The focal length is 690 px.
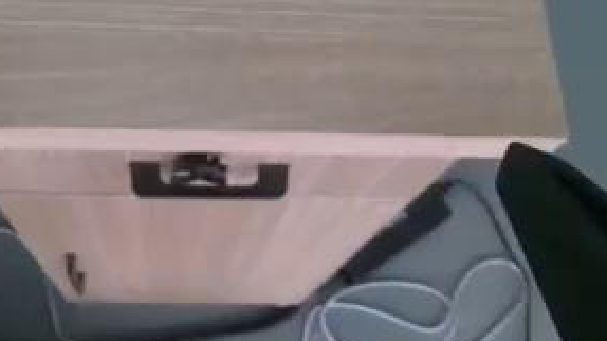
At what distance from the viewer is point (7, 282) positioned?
38.23 inches

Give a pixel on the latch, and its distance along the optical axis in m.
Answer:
(197,174), 0.437 m

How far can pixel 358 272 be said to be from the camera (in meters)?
1.143

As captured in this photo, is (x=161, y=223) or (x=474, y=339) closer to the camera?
(x=161, y=223)

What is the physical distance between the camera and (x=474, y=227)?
1221 millimetres

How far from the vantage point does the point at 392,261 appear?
115.9 cm

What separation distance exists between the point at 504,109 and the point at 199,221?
0.829ft

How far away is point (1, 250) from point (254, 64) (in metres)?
0.754

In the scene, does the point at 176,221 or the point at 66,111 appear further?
the point at 176,221

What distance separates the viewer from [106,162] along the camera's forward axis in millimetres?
425

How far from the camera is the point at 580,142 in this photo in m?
1.345

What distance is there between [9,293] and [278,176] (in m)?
0.677

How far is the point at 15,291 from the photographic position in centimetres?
97.0

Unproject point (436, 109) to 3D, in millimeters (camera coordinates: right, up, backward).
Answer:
(73, 35, -417)

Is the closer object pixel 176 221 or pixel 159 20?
pixel 159 20

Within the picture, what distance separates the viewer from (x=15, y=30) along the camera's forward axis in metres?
0.371

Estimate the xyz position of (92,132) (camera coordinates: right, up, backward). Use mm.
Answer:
(-114, 21, -361)

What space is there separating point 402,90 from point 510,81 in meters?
0.066
